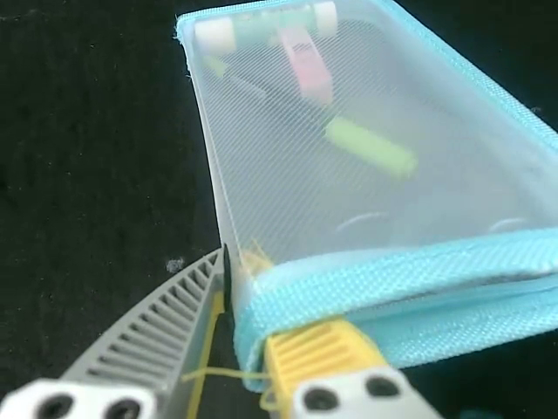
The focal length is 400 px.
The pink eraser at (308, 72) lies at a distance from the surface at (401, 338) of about 17 cm.
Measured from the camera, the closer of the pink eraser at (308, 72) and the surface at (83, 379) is the surface at (83, 379).
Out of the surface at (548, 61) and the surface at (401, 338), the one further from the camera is the surface at (548, 61).
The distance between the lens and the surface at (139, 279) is 23 cm.
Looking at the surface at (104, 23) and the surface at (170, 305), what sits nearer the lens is the surface at (170, 305).
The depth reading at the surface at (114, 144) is 24 cm.
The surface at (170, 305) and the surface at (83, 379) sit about 3 cm from each other.
